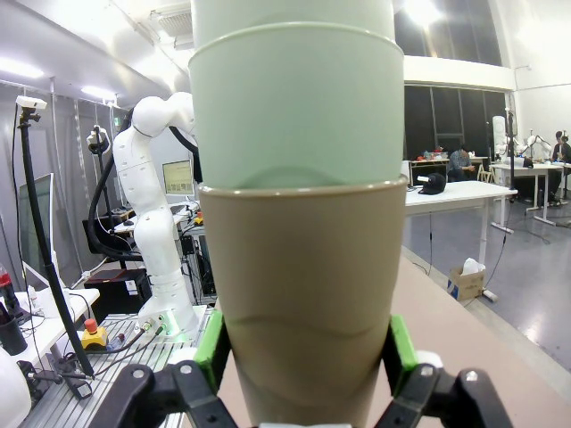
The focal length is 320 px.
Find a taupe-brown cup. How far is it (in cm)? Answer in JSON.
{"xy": [304, 259], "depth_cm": 9.2}
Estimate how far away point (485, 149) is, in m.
5.81
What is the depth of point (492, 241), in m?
3.19
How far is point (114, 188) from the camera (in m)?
4.91
